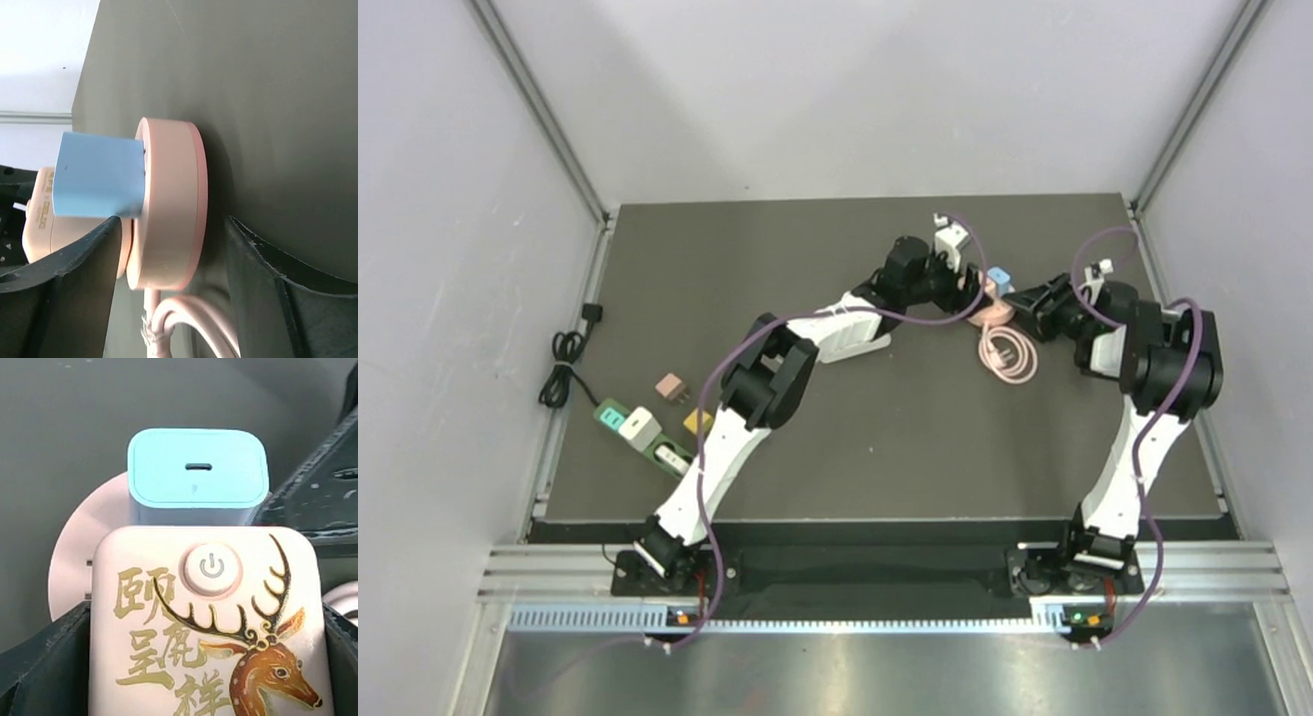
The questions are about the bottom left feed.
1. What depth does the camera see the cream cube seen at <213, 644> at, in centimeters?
10.6
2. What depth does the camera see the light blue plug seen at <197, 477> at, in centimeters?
13.7
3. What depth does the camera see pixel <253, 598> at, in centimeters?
11.0
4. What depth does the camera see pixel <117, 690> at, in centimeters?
10.4
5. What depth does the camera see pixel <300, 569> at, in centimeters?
11.4
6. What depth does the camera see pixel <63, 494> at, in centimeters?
21.7
